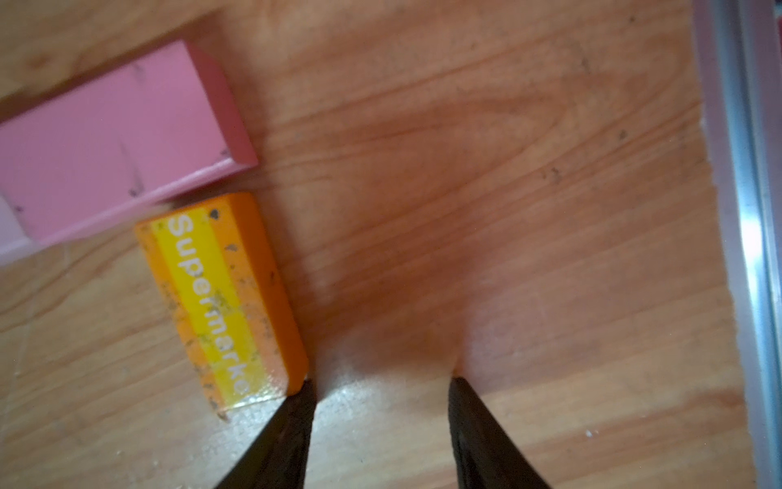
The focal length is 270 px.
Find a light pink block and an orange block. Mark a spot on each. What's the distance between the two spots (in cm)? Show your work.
Light pink block: pixel (139, 136), depth ≈ 7.1 cm
Orange block: pixel (207, 250), depth ≈ 7.6 cm
Difference in the image plane ≈ 3.1 cm
Depth difference = 7.6 - 7.1 = 0.5 cm
Distance = √(difference in the image plane² + depth difference²) = √(3.1² + 0.5²) = 3.1 cm
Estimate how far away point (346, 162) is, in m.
0.086
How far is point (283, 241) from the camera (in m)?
0.090
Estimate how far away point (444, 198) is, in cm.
8.7
